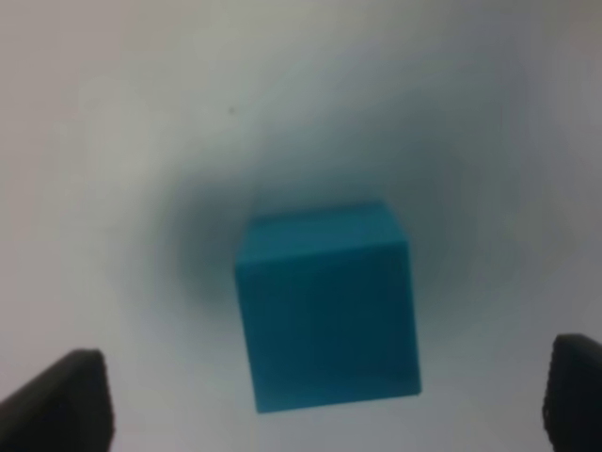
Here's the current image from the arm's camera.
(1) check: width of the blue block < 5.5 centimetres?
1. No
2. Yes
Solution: 2.
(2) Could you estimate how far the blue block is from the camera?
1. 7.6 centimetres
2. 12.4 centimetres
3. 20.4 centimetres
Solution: 2.
